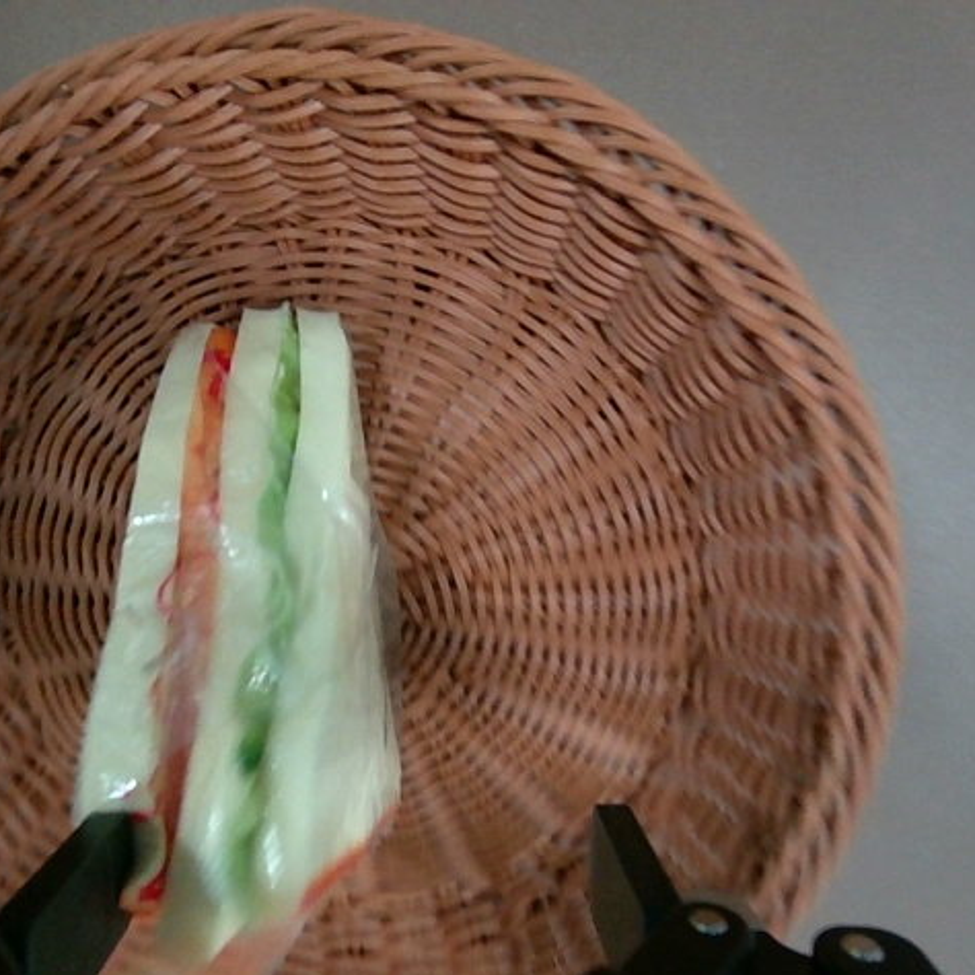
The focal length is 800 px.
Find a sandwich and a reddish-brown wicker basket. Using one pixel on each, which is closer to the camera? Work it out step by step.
Sandwich: pixel (254, 640), depth ~ 15.3 cm
Reddish-brown wicker basket: pixel (634, 517), depth ~ 22.9 cm
Depths: 15.3 < 22.9
Closer: sandwich
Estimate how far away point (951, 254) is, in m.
0.235
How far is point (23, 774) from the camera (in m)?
0.238
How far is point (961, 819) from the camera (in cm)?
26.1
